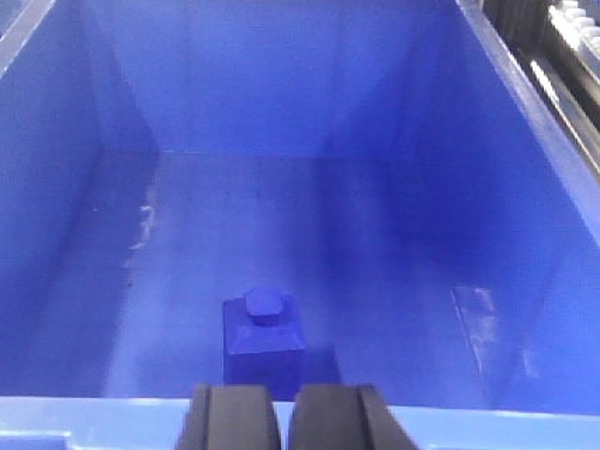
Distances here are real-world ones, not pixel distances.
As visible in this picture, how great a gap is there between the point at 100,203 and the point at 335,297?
0.729 ft

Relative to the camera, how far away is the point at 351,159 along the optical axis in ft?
2.192

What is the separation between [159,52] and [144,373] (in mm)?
299

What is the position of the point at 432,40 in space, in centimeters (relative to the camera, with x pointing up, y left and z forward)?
(15.9, -11.3, 60.5)

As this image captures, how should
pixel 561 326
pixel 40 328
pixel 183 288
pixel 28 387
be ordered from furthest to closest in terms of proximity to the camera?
pixel 183 288 > pixel 40 328 > pixel 28 387 > pixel 561 326

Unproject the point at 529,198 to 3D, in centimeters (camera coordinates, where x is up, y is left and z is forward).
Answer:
(1.5, -13.5, 41.4)

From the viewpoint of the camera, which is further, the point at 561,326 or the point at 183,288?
the point at 183,288

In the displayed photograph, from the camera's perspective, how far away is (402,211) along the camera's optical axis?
2.008 feet

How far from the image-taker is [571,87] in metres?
0.848

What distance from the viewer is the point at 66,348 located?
0.462 metres

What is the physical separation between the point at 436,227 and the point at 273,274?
0.150 m

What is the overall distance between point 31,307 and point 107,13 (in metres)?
0.270

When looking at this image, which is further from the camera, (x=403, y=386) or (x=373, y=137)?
(x=373, y=137)

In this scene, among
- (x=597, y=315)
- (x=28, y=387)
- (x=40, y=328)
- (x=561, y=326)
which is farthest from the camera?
(x=40, y=328)

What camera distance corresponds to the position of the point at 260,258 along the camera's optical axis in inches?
21.68

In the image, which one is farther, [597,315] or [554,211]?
[554,211]

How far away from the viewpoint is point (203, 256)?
1.795ft

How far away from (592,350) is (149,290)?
1.005 ft

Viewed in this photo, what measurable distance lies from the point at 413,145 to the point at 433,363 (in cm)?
24.8

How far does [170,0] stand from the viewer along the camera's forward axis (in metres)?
0.591

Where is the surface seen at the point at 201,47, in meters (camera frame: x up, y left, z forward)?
(0.155, 0.086, 0.610)

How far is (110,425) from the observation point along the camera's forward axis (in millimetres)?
231

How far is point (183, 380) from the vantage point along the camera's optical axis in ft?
1.458
